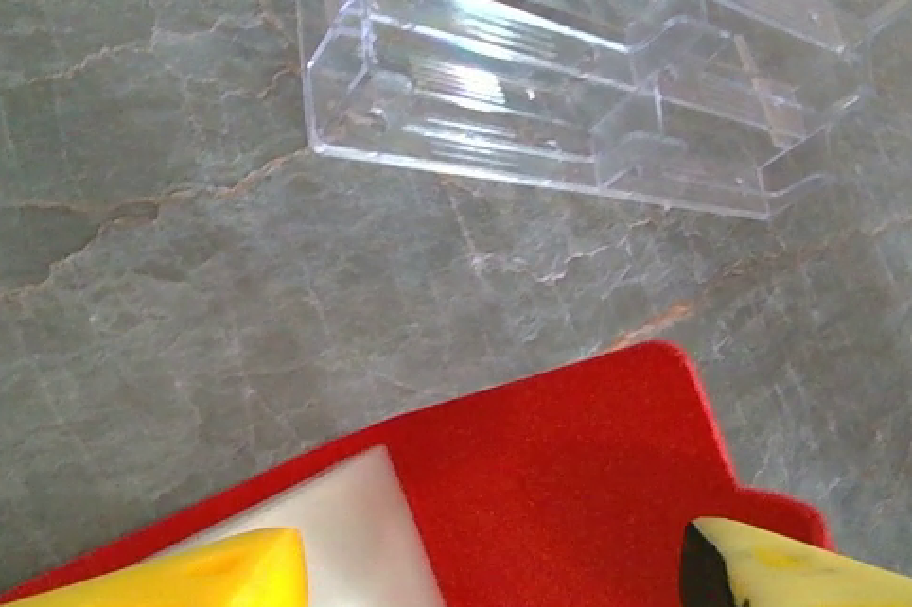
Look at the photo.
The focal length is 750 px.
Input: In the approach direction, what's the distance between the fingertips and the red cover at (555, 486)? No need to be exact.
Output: 4 cm.
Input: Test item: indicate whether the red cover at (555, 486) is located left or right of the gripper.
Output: Right.
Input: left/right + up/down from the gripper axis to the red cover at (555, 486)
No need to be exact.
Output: Right by 1 cm, down by 2 cm.
